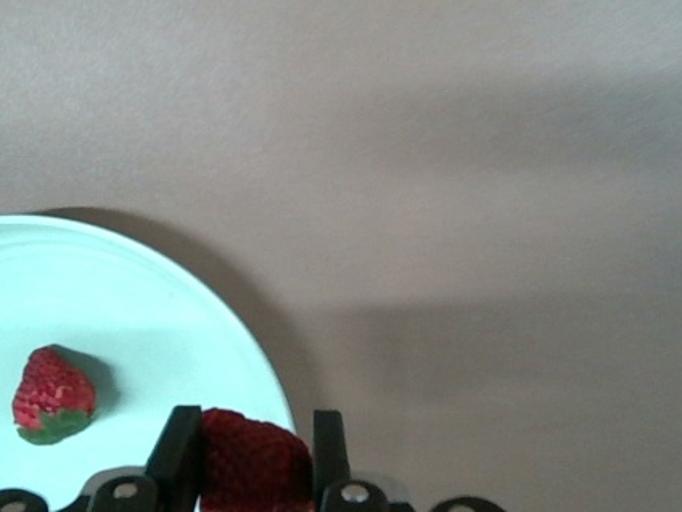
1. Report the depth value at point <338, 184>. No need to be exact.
240 mm.
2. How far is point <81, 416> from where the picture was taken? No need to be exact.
248 mm.
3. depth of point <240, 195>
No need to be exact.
241 mm.
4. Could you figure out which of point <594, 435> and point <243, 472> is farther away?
Point <594, 435>.
